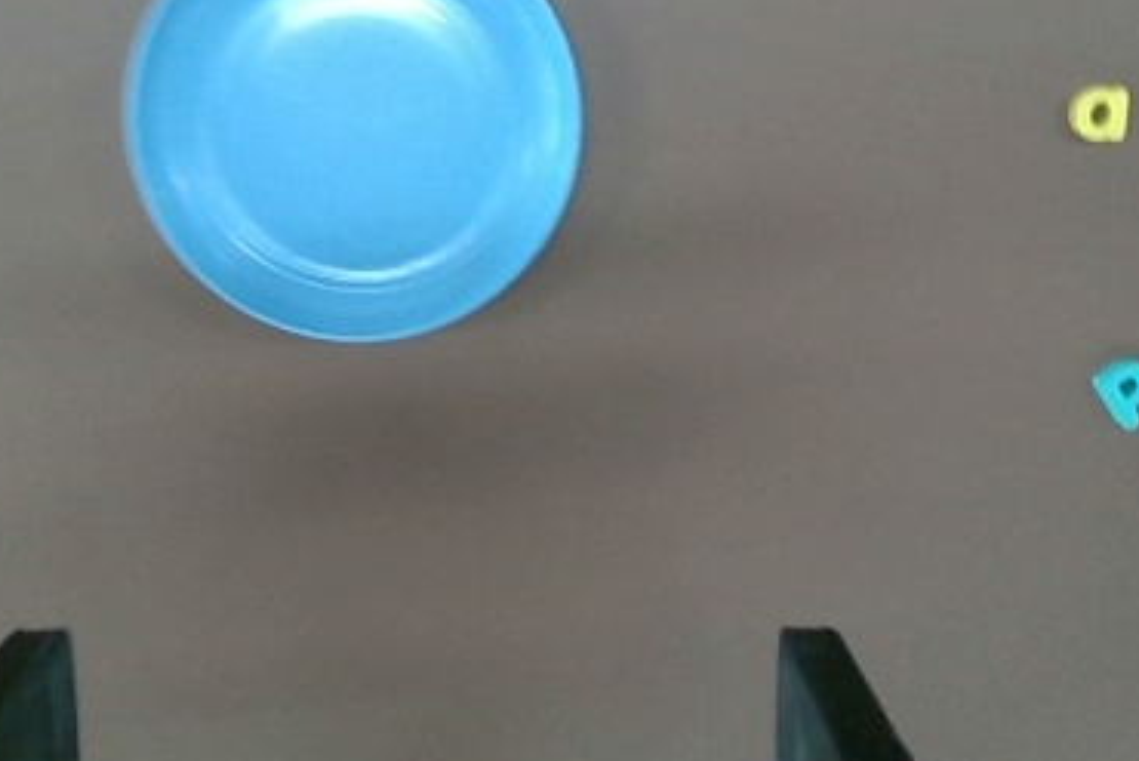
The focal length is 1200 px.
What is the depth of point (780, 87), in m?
0.550
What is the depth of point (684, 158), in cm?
55.4
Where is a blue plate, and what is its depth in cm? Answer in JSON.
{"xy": [355, 112], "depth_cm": 53.7}
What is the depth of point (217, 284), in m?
0.531
